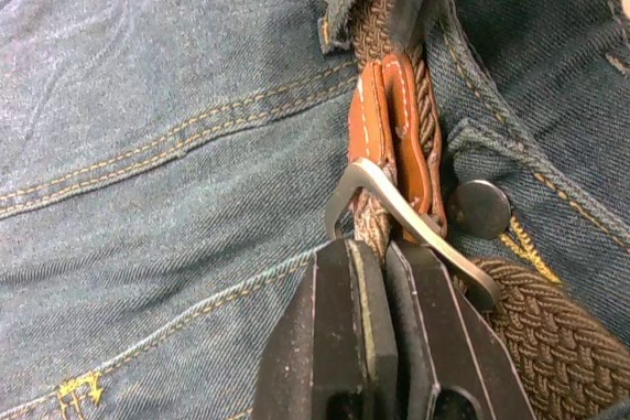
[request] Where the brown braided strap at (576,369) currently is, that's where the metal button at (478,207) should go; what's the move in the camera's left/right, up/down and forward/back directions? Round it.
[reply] 0.01 meters right, 0.03 meters down, 0.02 meters back.
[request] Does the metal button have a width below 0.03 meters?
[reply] Yes.
